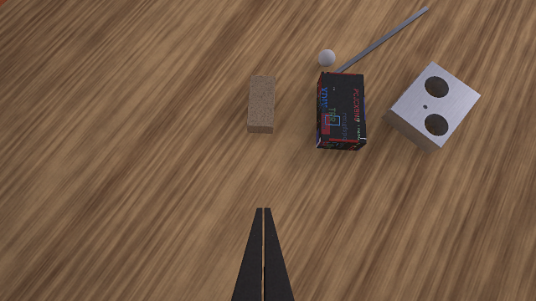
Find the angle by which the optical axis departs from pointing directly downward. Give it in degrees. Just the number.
17

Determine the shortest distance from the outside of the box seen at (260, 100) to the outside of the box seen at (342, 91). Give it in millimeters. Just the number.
67

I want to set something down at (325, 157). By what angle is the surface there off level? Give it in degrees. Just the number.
0

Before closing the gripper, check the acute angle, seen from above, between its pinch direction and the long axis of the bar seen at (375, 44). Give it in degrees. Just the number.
38

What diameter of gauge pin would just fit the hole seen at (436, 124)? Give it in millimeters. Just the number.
35

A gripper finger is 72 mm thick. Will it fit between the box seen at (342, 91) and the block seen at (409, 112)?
Nope

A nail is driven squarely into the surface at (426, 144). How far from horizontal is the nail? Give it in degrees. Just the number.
0

